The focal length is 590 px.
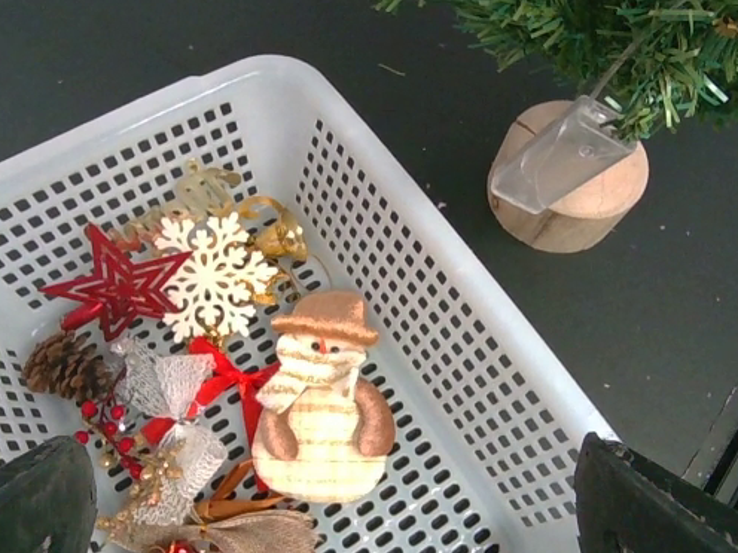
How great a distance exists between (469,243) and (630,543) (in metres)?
0.341

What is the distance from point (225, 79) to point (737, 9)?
0.803ft

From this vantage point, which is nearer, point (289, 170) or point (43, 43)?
point (289, 170)

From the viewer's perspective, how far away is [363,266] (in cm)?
36.1

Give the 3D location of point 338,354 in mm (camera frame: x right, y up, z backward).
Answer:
(-19, -46, -350)

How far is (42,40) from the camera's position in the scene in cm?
46.3

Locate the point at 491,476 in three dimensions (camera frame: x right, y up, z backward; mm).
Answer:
(68, -112, -333)

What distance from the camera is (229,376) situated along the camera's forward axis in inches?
13.88

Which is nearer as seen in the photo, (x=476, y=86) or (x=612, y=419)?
(x=612, y=419)

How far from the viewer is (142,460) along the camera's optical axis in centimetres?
31.9

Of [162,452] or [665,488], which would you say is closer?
[665,488]

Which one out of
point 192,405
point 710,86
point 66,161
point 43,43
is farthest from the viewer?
point 43,43

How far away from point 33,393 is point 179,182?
0.152 meters

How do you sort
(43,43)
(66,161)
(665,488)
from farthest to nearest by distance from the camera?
1. (43,43)
2. (66,161)
3. (665,488)

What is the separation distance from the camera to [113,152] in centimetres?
31.5

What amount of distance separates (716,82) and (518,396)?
156mm

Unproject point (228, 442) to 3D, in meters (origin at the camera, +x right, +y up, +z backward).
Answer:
(-0.085, -0.100, -0.351)

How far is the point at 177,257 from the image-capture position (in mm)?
339

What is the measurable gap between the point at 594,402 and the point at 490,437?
0.317 ft

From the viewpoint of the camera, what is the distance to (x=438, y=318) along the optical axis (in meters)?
0.326

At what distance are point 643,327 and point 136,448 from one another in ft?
1.091

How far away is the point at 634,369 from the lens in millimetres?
389

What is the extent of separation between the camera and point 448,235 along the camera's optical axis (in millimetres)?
296
